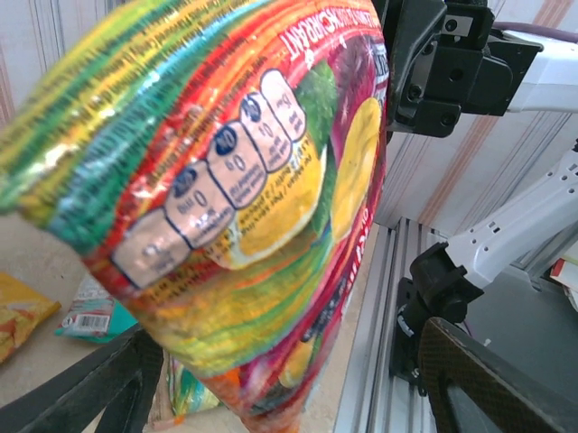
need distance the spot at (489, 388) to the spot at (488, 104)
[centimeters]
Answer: 26.3 cm
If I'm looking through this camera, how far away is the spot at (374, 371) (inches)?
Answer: Its depth is about 19.2 in.
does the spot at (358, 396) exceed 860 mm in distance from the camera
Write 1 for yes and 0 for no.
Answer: 0
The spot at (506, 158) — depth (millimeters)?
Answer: Approximately 687 mm.
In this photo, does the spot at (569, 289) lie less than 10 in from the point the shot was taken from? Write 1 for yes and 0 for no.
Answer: 0
